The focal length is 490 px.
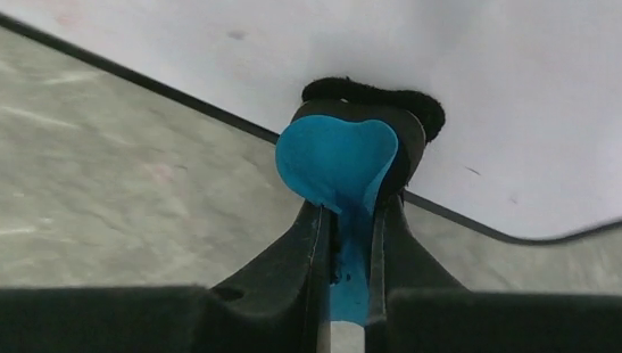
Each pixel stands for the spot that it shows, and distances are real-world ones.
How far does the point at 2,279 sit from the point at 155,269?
48 mm

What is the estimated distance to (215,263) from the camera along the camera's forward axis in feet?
0.616

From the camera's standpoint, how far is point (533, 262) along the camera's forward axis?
203 mm

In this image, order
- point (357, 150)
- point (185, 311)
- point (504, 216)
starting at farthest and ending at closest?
1. point (504, 216)
2. point (357, 150)
3. point (185, 311)

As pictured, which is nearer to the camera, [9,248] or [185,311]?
[185,311]

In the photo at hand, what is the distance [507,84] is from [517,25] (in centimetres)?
2.0

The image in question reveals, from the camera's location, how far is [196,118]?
0.522 feet

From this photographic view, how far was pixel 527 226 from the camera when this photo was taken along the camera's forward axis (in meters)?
0.192

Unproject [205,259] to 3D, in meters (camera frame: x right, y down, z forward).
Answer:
(-0.037, 0.029, 0.186)

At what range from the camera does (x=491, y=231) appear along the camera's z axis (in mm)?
193

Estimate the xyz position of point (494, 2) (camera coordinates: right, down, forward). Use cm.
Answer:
(5.8, -5.5, 14.6)

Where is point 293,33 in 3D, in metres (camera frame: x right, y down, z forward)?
(-0.005, -0.043, 0.148)

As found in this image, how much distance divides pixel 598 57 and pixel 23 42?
179 mm

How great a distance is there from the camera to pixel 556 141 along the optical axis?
174 millimetres

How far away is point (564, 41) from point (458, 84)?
39 mm

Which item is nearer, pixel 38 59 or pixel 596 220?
pixel 38 59

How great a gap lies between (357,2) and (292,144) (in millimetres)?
52

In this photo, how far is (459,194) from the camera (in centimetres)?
18.2

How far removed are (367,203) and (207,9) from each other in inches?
2.86

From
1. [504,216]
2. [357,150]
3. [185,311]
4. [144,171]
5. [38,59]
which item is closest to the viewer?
[185,311]

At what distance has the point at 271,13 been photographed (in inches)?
5.67

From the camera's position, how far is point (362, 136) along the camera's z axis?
4.64 inches
